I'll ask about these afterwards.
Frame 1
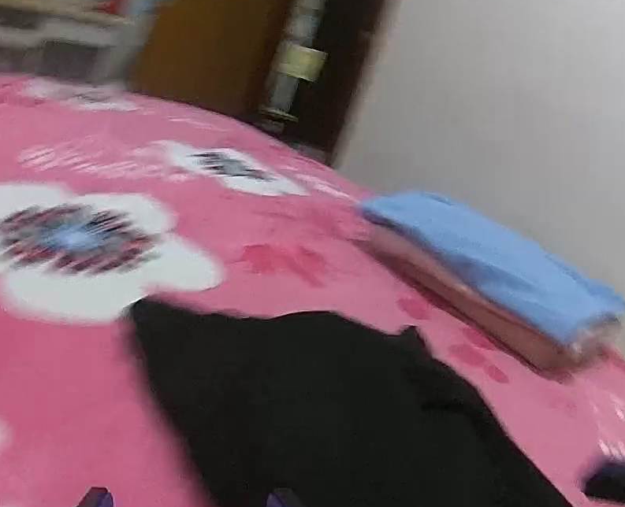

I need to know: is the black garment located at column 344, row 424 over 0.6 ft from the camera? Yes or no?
Yes.
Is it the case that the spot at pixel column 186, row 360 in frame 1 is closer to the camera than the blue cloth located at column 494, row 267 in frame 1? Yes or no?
Yes.
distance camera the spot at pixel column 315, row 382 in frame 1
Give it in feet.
It's roughly 1.0 ft from the lens.
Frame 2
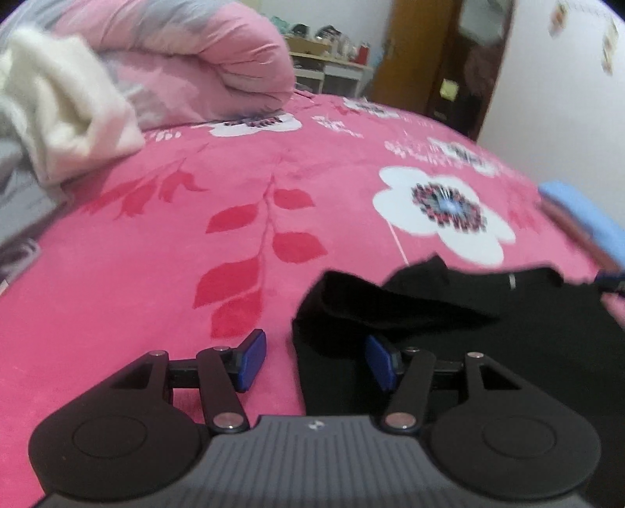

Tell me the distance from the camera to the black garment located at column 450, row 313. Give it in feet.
That's 0.6 ft.
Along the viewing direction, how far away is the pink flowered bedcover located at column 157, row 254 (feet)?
0.7 ft from the camera.
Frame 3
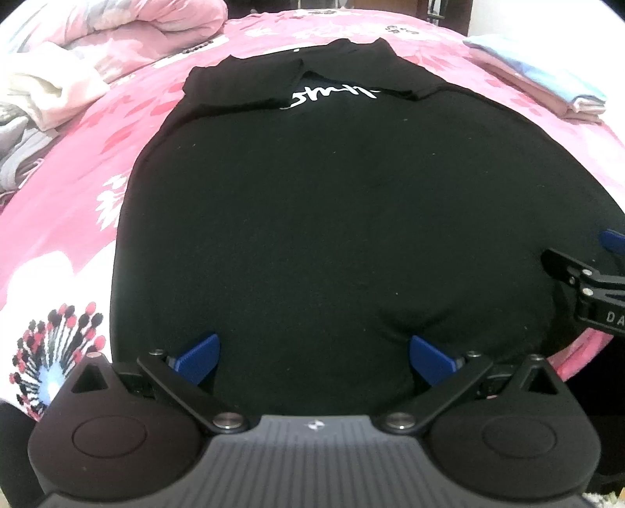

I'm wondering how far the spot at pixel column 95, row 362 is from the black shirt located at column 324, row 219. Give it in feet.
Best guess: 0.5 ft.
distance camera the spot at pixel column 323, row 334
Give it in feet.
Roughly 0.5 ft from the viewpoint.
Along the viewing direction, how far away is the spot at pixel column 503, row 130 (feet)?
It's about 0.8 ft away.
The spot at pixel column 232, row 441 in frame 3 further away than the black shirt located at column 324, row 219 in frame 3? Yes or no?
No.
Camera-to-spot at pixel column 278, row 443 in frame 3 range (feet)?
Depth: 0.2 ft.
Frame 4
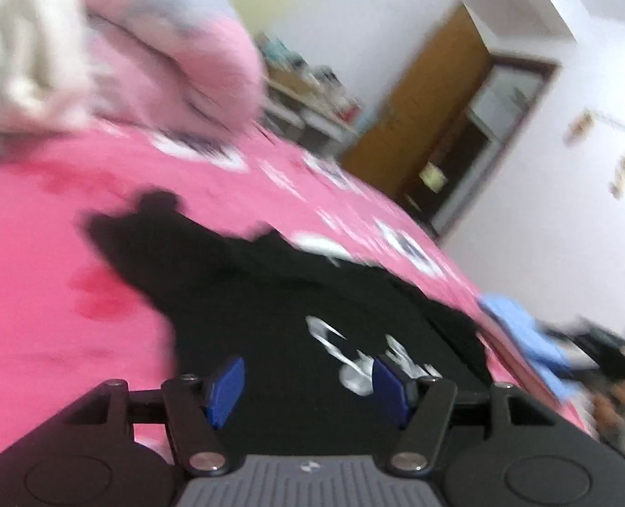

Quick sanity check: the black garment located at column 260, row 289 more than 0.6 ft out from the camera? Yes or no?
Yes.
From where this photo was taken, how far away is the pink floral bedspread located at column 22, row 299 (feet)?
Looks like 0.5 ft.
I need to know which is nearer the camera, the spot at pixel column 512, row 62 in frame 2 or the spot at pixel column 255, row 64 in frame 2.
The spot at pixel column 255, row 64 in frame 2, I think.
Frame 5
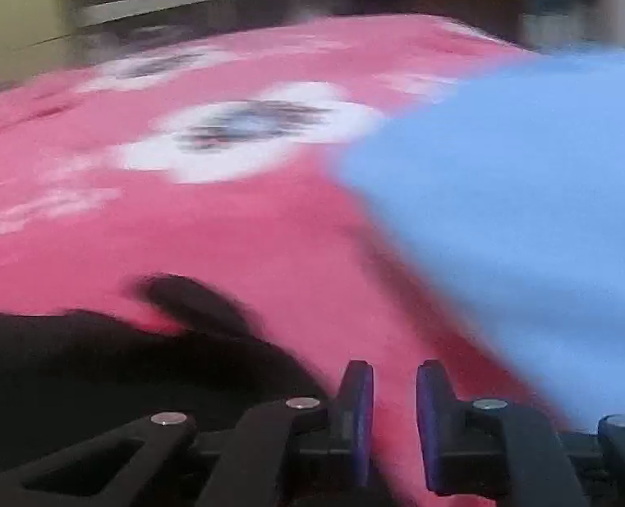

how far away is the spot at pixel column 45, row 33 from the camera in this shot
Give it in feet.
Roughly 5.9 ft from the viewpoint.
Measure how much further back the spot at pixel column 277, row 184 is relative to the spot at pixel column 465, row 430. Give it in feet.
The spot at pixel column 277, row 184 is farther by 1.0 ft.
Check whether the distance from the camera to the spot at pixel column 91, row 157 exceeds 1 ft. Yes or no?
Yes.
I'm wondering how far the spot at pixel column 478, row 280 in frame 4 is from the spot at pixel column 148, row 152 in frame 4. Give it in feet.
The distance is about 6.1 ft.
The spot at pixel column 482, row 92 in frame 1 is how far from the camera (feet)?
Around 5.9 ft.
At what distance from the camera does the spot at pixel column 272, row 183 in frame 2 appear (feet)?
Roughly 1.1 ft.
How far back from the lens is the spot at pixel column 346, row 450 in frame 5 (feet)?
That's 0.3 ft.
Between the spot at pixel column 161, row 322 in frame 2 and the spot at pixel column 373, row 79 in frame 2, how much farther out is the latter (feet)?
By about 5.7 ft.
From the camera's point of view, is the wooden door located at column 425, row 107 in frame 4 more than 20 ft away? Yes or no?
No.
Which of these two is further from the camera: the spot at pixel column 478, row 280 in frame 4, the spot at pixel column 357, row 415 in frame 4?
Probably the spot at pixel column 478, row 280 in frame 4.
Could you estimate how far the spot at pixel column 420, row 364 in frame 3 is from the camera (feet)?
I'd say 0.4 ft.
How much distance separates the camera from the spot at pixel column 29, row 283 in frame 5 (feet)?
It's about 1.1 ft away.
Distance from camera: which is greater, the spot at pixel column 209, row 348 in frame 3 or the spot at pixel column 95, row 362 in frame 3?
It's the spot at pixel column 209, row 348 in frame 3.
